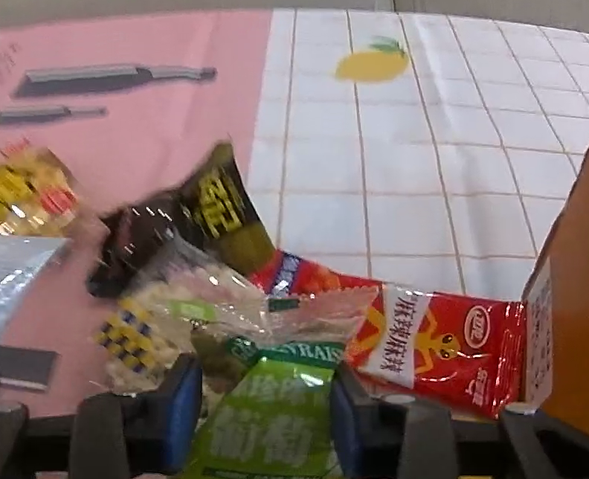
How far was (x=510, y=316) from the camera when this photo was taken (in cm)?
25.0

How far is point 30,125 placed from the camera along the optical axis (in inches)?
14.80

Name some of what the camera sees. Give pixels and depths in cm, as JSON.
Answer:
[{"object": "dark packet", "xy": [192, 223], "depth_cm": 26.6}, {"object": "green raisin pack", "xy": [266, 431], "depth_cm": 11.5}]

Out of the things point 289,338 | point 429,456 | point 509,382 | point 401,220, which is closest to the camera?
point 429,456

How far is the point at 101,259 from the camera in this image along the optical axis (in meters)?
0.268

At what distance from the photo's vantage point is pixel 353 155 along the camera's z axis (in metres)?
0.344

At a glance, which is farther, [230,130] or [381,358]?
[230,130]

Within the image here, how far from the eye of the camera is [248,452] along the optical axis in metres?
0.114

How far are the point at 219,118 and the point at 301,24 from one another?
155 mm

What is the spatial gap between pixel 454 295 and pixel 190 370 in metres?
0.172

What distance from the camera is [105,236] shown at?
27.8 cm

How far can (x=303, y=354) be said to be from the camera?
0.124 m

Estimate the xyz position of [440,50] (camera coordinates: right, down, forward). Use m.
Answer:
(0.124, -0.158, 0.440)

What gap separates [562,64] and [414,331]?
324mm

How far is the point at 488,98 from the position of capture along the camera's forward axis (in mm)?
391

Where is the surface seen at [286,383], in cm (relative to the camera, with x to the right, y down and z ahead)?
(-0.2, 3.1, 11.7)

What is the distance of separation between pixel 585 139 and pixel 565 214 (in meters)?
0.189
